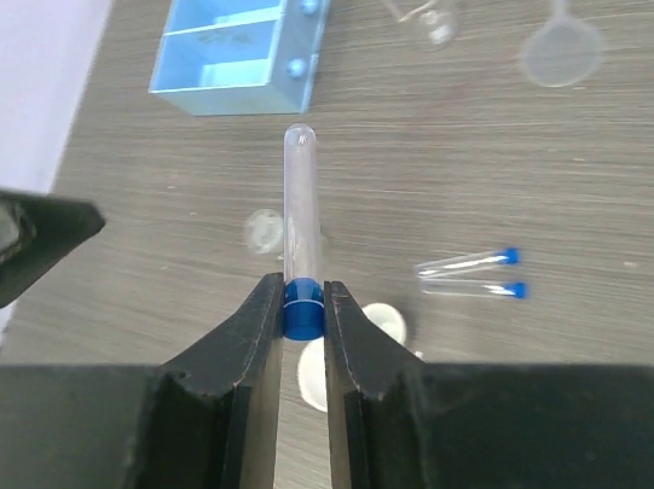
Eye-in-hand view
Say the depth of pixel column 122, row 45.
Roughly 69.4 centimeters
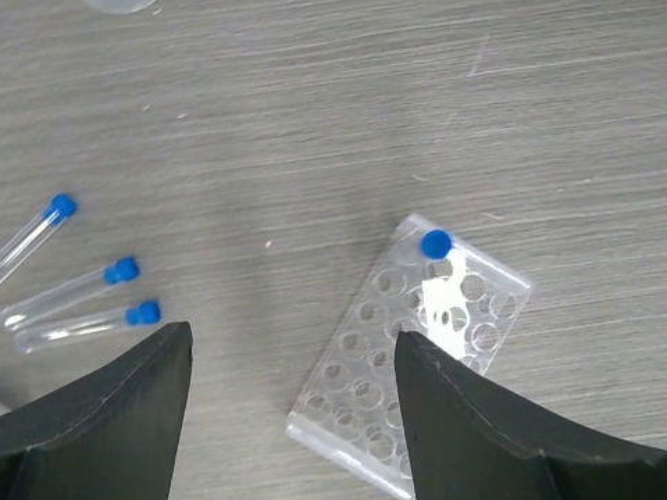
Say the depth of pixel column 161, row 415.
Roughly 11.7 centimeters
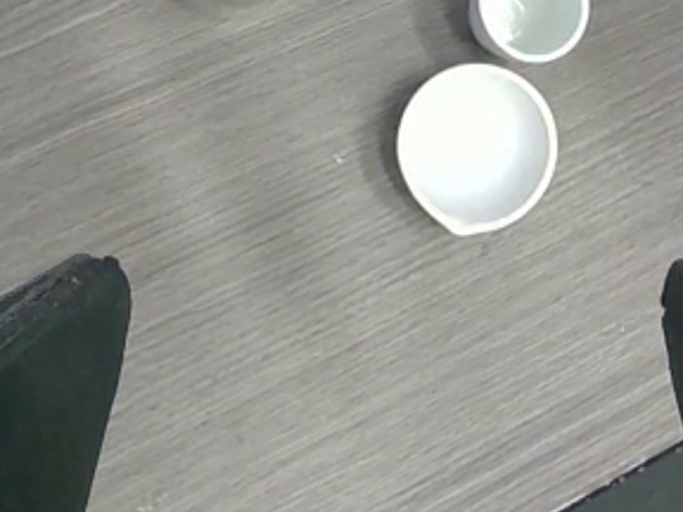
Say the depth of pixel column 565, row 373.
Roughly 39.6 centimeters
